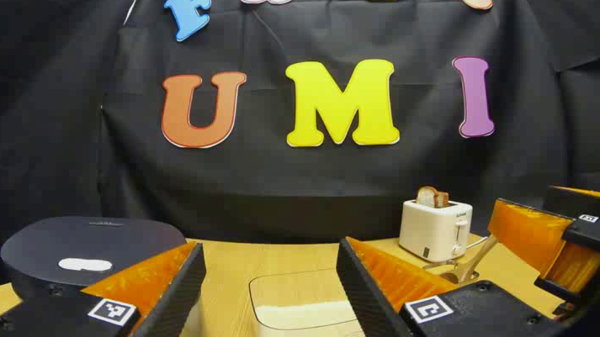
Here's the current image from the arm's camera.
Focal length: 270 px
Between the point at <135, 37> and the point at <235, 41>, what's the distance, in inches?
17.6
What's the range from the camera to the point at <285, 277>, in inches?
21.3
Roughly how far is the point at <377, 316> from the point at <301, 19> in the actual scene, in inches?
34.9
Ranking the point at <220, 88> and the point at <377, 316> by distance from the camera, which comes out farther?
point at <220, 88>
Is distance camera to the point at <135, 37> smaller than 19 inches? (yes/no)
no
